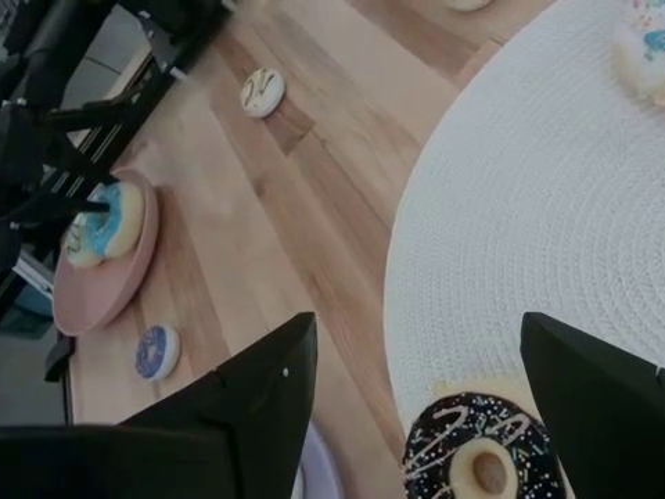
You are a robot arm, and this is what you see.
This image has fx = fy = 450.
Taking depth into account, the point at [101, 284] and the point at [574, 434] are 55.2 cm apart.
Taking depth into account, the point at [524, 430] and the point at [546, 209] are 11.4 cm apart.
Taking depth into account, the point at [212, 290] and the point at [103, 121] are 33.3 cm apart.
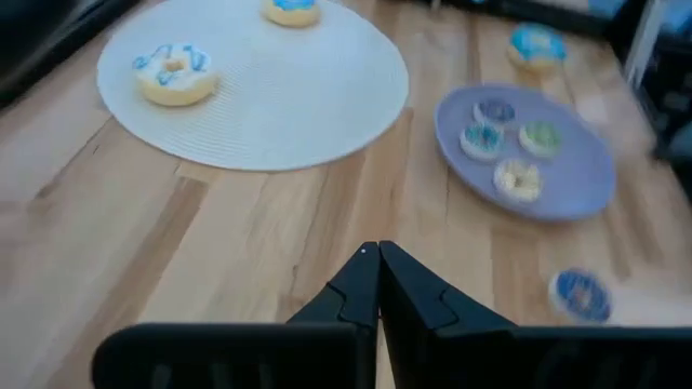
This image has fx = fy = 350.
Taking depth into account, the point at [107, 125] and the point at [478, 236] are 37.3 cm apart.
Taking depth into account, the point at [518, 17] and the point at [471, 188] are 42.4 cm apart.
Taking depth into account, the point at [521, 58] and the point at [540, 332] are 56.8 cm apart.
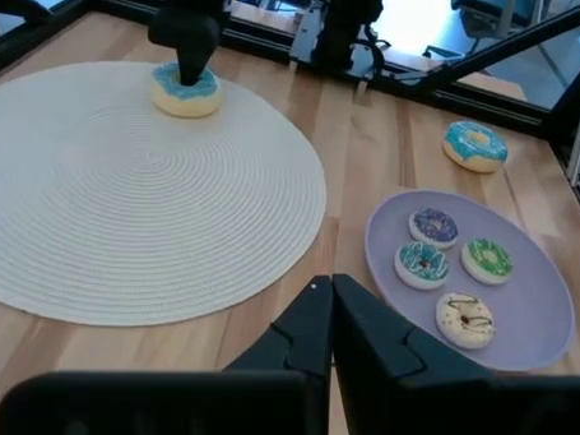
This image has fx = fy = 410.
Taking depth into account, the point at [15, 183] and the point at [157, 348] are 20.2 cm apart.
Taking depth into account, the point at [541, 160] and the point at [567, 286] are 25.0 cm apart.
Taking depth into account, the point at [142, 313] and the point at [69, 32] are 45.0 cm apart.
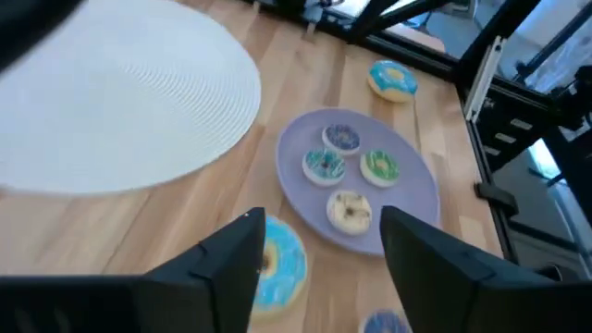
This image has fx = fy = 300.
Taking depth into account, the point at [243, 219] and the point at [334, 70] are 45.2 cm apart.
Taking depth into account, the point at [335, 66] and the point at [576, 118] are 51.4 cm apart.
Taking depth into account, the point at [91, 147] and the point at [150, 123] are 6.1 cm apart.
